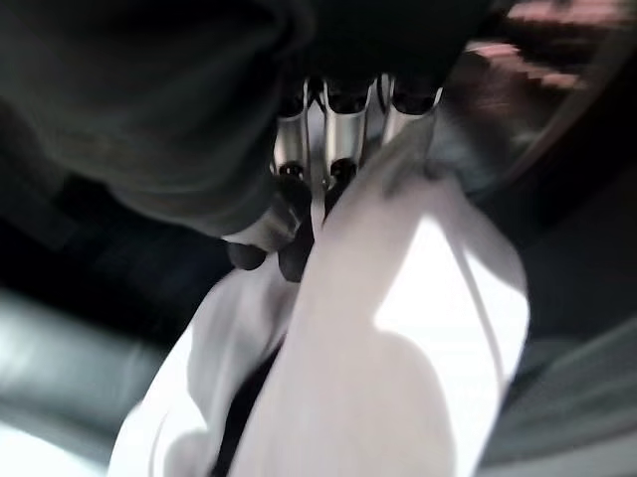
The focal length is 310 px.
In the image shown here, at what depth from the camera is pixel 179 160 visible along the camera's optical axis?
0.06m

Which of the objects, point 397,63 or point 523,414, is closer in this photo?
point 397,63

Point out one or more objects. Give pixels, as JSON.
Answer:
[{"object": "white garment", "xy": [398, 328]}]

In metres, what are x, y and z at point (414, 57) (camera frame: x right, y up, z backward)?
(0.025, 0.045, -0.072)

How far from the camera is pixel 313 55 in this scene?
6.6cm

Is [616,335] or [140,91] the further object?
[616,335]

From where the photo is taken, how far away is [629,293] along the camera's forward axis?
0.13 meters

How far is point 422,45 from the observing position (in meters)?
0.07

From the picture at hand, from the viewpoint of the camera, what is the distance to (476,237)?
9.8cm

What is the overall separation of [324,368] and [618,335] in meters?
0.14

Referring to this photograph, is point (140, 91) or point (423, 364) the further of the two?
point (423, 364)

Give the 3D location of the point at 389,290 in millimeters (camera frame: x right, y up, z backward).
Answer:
(27, -12, -98)

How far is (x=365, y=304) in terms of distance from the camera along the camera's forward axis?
100 mm

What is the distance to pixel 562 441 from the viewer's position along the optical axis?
0.16 meters

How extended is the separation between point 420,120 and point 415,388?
3.21 inches

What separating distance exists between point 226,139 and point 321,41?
1.08 inches

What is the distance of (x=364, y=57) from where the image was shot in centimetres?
6.9

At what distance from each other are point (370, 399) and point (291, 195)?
70 millimetres
